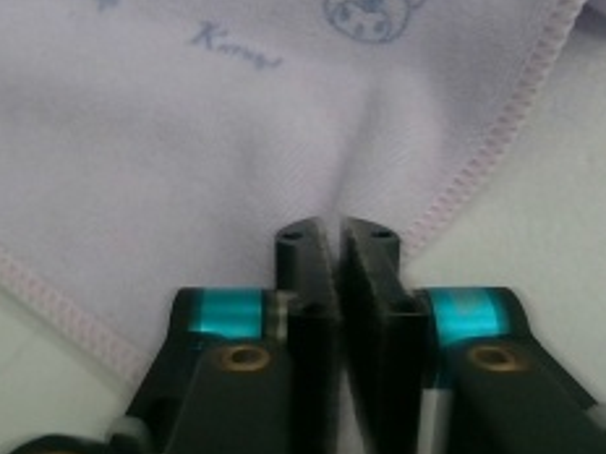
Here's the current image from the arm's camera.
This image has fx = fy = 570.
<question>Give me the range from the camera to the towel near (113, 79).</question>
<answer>approximately 12.5cm</answer>
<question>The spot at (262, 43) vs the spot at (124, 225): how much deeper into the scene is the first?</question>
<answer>approximately 2.8cm</answer>
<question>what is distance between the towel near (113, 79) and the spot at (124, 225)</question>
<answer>approximately 4.0cm</answer>
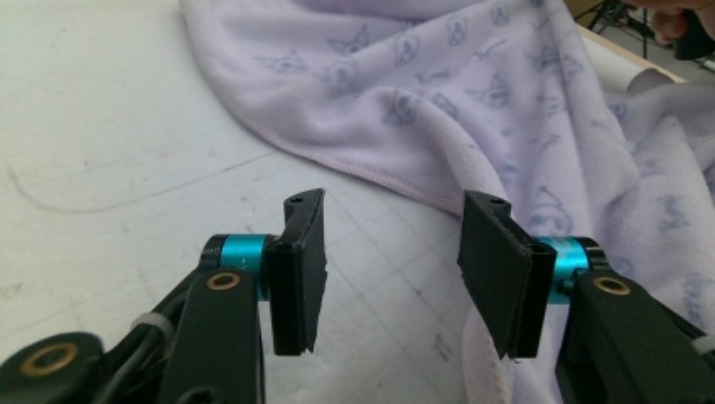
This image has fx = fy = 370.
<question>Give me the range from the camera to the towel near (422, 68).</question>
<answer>approximately 21.3cm</answer>
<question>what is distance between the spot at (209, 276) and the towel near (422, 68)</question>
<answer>approximately 18.3cm</answer>
